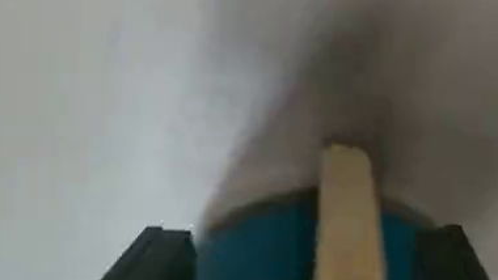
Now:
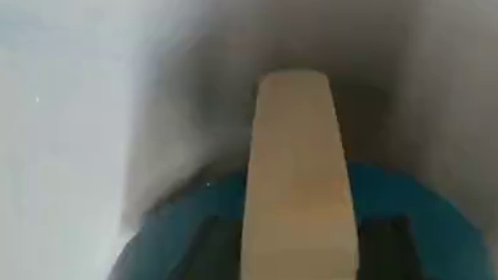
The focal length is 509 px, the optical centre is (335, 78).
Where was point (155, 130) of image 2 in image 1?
[236, 24]
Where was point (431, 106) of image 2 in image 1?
[471, 53]
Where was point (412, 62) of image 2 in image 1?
[464, 11]
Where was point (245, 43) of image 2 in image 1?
out of view
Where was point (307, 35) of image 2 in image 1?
out of view
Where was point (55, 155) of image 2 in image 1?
[148, 27]
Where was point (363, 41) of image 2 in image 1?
out of view
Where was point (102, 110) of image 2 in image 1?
out of view
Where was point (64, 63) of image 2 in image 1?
out of view
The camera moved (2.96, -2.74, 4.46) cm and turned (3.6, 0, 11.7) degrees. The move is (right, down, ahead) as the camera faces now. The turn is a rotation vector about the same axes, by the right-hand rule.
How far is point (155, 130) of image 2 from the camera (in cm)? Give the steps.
In image 1: (236, 24)
Lens distortion: small
With the camera's turn undone = (236, 24) rotated by (-3.6, 0, -11.7) degrees = (231, 77)
Shift in x = 231 - 155 = 76 px
Pixels from centre = 231 - 335 = -104 px
Depth = (focal length × move right - pixels from centre × move ahead) / shift = (509 × 2.96 - (-104) × 4.46) / 76 = (1506.64 - (-463.84)) / 76 = 1970.48 / 76 = 25.9 cm
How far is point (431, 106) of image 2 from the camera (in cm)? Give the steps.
In image 1: (471, 53)
Lens distortion: small
With the camera's turn undone = (471, 53) rotated by (-3.6, 0, -11.7) degrees = (466, 58)
Shift in y = 58 - 106 = -48 px
Pixels from centre = 58 - 78 = -20 px
Depth = (focal length × move down - pixels from centre × move ahead) / shift = (509 × (-2.74) - (-20) × 4.46) / (-48) = (-1394.66 - (-89.2)) / (-48) = -1305.46 / (-48) = 27.2 cm
